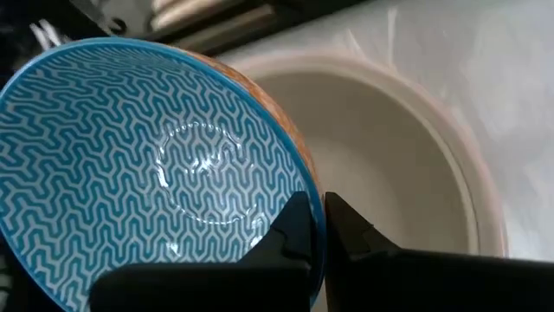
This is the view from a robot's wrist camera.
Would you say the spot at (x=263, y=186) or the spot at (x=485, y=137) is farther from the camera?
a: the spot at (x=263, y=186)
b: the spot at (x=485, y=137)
b

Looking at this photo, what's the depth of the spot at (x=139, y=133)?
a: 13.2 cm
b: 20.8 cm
a

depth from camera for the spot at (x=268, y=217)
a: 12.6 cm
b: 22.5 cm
a

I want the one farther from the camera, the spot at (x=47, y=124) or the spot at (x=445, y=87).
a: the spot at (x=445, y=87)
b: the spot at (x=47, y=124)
a

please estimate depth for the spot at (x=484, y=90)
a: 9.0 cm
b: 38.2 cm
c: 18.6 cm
c

